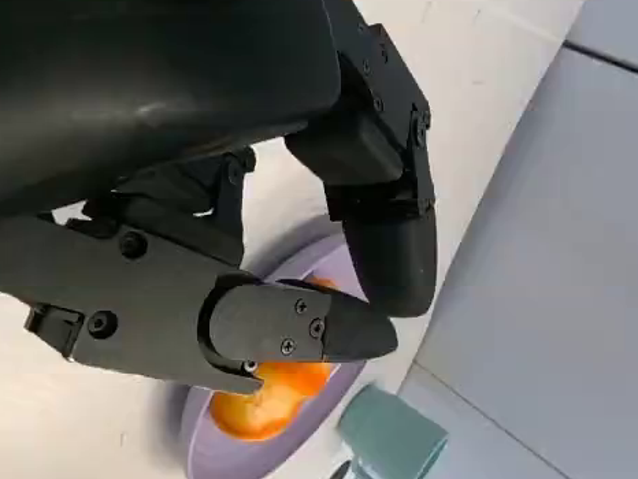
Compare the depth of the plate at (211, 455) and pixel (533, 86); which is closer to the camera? Closer: the plate at (211, 455)
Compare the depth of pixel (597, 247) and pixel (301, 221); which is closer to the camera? Closer: pixel (301, 221)
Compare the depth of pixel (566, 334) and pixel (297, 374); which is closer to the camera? Closer: pixel (297, 374)
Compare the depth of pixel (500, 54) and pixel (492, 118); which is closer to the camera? Closer: pixel (500, 54)
